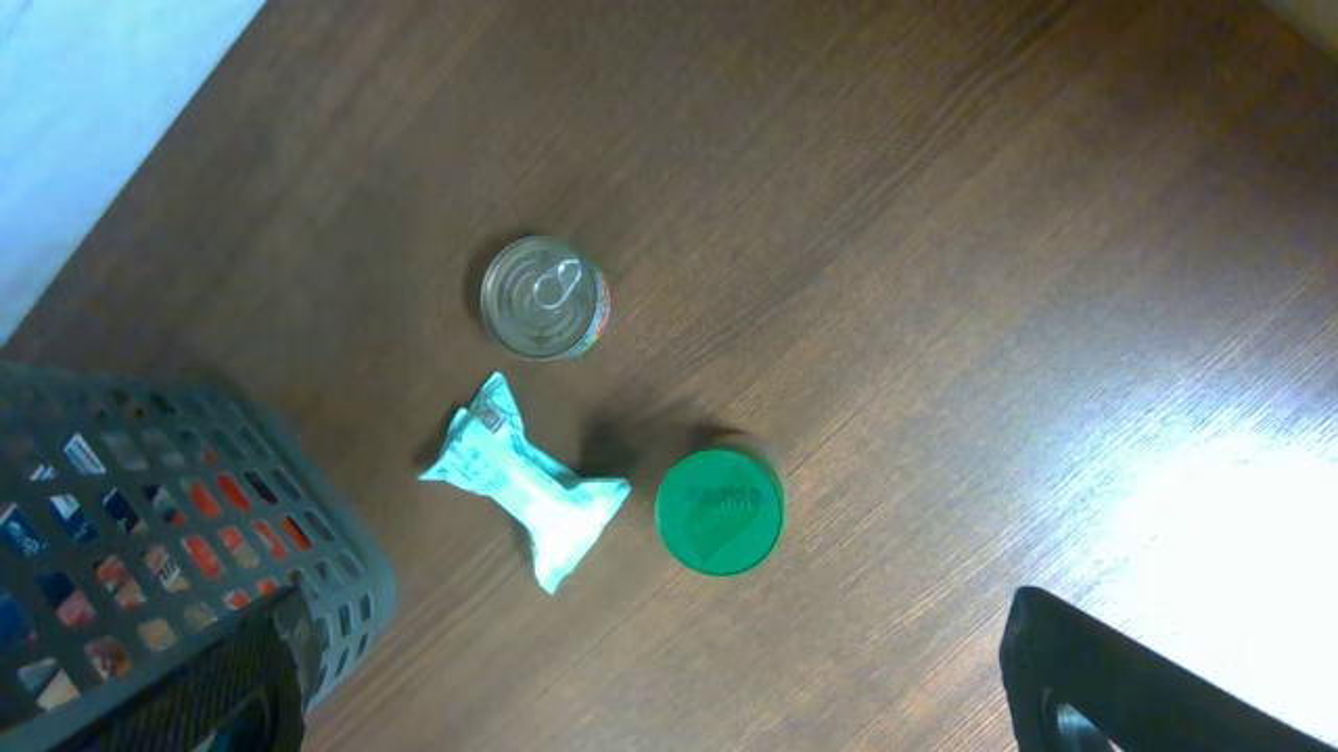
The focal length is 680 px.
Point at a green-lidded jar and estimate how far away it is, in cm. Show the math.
Pixel: (722, 489)
Endpoints: (721, 443), (721, 575)
Apparent size = 575 - 443 = 132 px
Real size ≈ 6.7 cm
Depth = focal length * real size / apparent size = 680 * 6.7 / 132 = 34.5 cm
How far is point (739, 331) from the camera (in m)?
0.425
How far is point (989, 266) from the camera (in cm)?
39.6
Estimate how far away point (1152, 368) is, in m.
0.380
